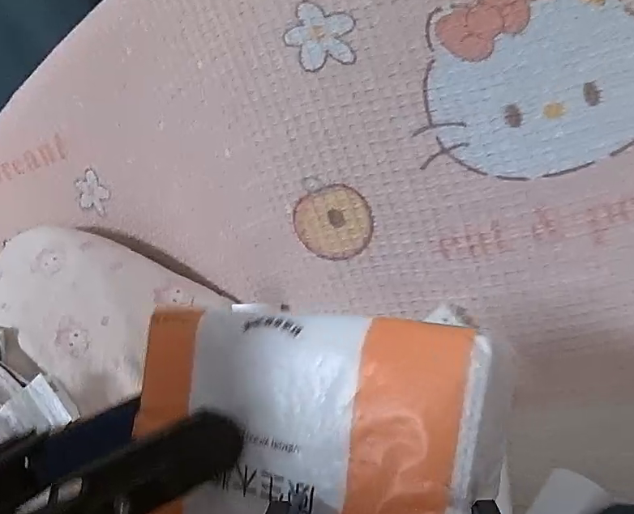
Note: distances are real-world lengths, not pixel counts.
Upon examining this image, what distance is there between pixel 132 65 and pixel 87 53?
61 millimetres

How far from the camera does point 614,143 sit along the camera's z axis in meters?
0.283

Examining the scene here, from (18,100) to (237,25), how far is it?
286mm

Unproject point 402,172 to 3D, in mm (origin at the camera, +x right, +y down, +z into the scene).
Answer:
(59, -61, 348)

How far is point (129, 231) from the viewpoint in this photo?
457 mm

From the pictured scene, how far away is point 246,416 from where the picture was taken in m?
0.134

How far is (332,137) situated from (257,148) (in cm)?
6.2

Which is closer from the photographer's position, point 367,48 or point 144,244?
point 367,48

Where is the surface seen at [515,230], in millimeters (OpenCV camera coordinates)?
(135, -23, 328)

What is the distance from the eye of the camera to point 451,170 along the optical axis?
33.4cm

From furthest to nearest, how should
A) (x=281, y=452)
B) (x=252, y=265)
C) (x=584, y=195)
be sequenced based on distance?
(x=252, y=265), (x=584, y=195), (x=281, y=452)

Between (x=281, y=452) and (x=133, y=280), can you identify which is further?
(x=133, y=280)

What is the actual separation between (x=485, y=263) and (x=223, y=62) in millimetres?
249

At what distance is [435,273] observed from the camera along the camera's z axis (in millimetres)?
361

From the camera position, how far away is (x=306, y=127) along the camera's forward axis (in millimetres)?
362

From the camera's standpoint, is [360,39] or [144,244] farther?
[144,244]

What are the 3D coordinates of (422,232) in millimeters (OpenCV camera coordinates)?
(75, -19, 356)

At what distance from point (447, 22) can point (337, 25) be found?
0.074 metres

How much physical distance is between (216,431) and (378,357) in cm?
5.0

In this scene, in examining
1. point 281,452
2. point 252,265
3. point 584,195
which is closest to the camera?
point 281,452

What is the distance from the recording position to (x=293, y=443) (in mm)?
124

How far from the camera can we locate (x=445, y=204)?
1.127 ft

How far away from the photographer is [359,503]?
0.363ft
